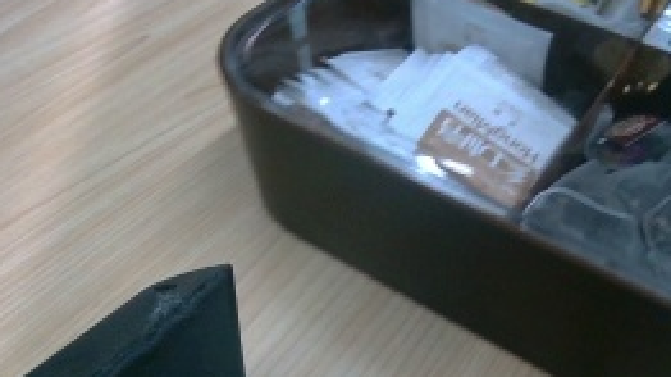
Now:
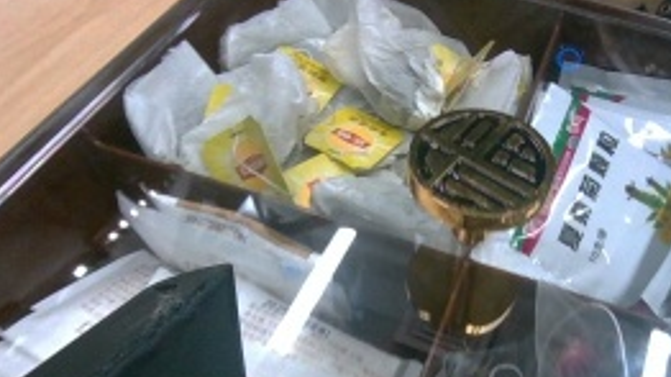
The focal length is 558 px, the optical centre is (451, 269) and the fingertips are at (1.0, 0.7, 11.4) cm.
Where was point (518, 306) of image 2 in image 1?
out of view
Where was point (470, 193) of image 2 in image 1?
out of view
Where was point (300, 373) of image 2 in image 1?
[516, 99]
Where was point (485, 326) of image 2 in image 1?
[645, 88]
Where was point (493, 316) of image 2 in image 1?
[652, 80]
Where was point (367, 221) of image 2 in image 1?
[570, 15]
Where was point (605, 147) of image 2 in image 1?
out of view
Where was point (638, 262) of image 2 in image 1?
out of view
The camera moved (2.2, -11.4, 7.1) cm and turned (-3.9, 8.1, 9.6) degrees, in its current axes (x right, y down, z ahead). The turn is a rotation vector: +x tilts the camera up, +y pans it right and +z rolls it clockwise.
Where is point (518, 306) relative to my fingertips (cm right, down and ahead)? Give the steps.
Same point in image 1: out of view, so can't triangulate
Depth ≈ 15.2 cm
Right of the camera = (x − centre x) × depth ÷ focal length = (518 − 451) × 15.2 ÷ 558 = 1.8 cm
Down from the camera = (y − centre y) × depth ÷ focal length = (306 − 269) × 15.2 ÷ 558 = 1.0 cm
Offset = (right, down, depth) − fingertips = (1.8, 1.0, 15.2) − (1.0, 0.7, 11.4) = (0.8, 0.3, 3.8) cm
Between the fingers? no
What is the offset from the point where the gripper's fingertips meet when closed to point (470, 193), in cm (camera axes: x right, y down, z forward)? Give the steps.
Same point in image 1: out of view, so can't triangulate
Depth ≈ 11.7 cm
Right of the camera = (x − centre x) × depth ÷ focal length = (470 − 451) × 11.7 ÷ 558 = 0.4 cm
Down from the camera = (y − centre y) × depth ÷ focal length = (193 − 269) × 11.7 ÷ 558 = -1.6 cm
Offset = (right, down, depth) − fingertips = (0.4, -1.6, 11.7) − (1.0, 0.7, 11.4) = (-0.6, -2.3, 0.3) cm
Between the fingers? no
